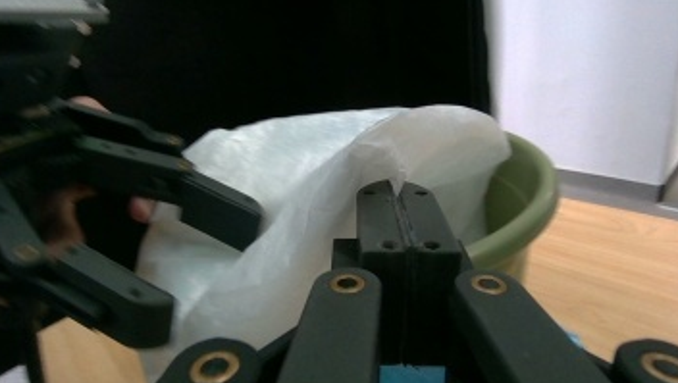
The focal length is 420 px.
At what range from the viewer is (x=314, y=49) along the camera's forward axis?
4.714 ft

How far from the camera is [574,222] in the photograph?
1.671ft

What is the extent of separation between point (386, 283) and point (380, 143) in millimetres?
52

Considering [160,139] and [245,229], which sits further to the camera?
[160,139]

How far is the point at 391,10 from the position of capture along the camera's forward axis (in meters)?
1.539

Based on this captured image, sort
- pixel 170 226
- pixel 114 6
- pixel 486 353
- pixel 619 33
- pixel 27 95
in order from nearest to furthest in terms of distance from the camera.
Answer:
pixel 486 353
pixel 27 95
pixel 170 226
pixel 114 6
pixel 619 33

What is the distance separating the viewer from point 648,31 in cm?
144.2

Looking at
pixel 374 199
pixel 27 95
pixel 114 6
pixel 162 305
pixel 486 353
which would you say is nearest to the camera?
pixel 486 353

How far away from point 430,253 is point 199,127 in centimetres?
125.8

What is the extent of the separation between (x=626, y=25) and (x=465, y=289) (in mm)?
1850

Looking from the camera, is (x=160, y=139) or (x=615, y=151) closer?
(x=160, y=139)

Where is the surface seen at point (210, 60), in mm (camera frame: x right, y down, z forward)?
(-366, -375, 1212)

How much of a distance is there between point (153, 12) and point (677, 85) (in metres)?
1.723

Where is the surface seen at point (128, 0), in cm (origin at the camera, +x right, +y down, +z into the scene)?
(-51.3, -46.5, 103.4)

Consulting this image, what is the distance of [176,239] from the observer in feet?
0.654

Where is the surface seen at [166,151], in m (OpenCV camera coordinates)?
(-0.087, -0.020, 0.214)

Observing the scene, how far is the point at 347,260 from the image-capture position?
0.294ft

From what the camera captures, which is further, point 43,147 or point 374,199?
point 43,147

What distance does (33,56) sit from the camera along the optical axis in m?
0.154

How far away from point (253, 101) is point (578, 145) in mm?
1351

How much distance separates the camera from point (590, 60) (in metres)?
1.589

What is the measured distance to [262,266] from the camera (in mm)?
130

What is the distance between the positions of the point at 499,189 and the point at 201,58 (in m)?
1.105
